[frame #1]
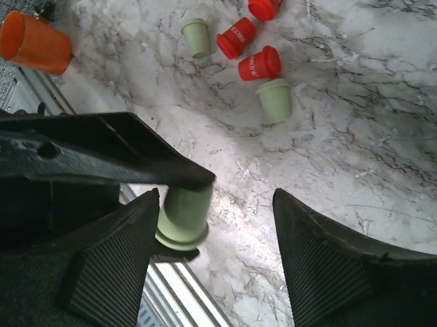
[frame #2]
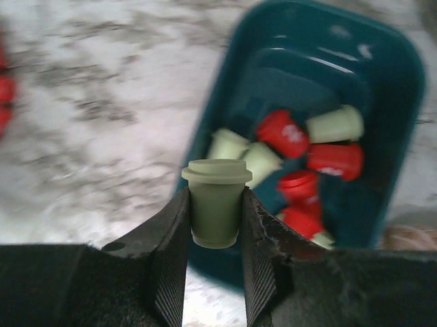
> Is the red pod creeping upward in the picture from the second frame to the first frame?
yes
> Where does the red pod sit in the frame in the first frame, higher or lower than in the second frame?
higher
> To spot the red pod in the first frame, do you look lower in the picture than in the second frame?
no
